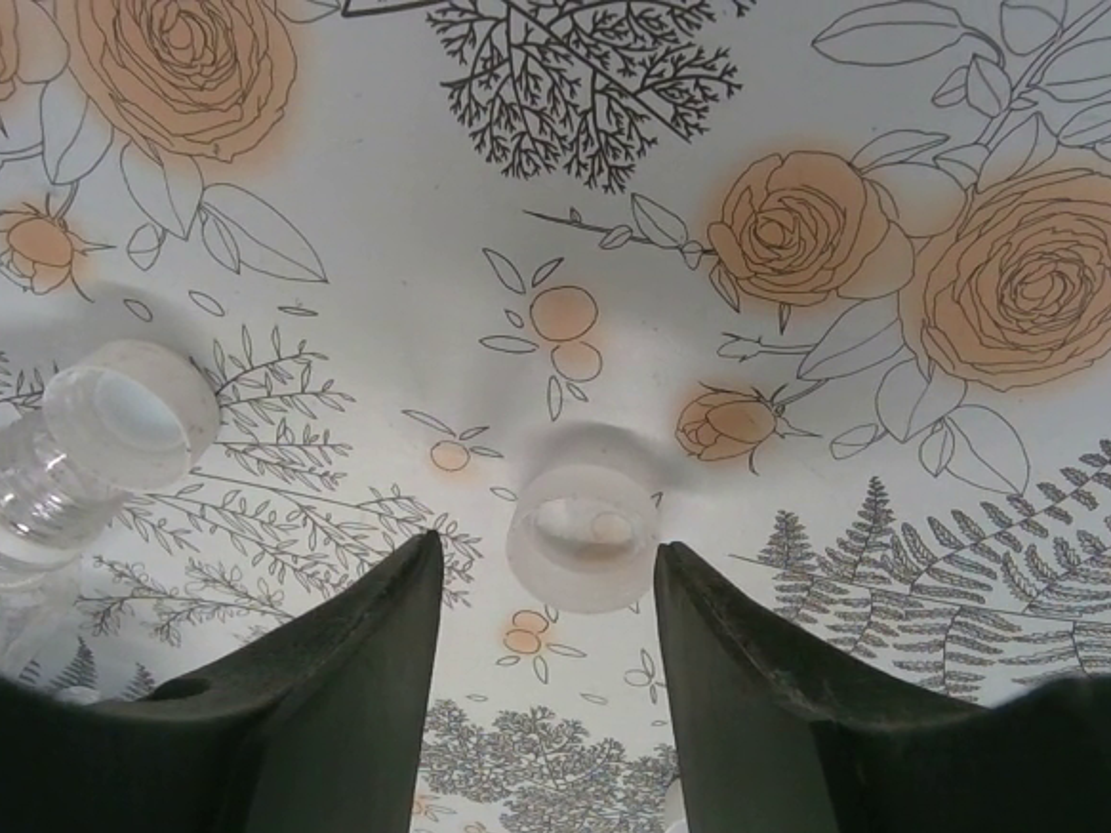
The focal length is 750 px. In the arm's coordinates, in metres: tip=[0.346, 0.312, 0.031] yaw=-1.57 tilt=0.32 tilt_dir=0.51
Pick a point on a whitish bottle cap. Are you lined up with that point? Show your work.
Whitish bottle cap: at (585, 527)
Where the gripper would land: (558, 503)
Gap right in the picture ≈ 0.006 m
Gap up in the picture ≈ -0.008 m
Picture right, in the arm's axes = (cos(yaw), sin(yaw)) = (cos(-1.57), sin(-1.57)) = (0.001, -1.000)
Picture up, in the arm's axes = (-sin(yaw), cos(yaw)) = (1.000, 0.001)
Move = gap right * picture right + gap up * picture up = 0.006 * (0.001, -1.000) + (-0.008) * (1.000, 0.001) = (-0.008, -0.006) m
Target = tip + move = (0.346, 0.312) + (-0.008, -0.006) = (0.338, 0.306) m
Length of the move = sqrt((-0.008)^2 + (-0.006)^2) = 0.010 m
Lined up (within 0.02 m)? 0.010 < 0.02, so yes
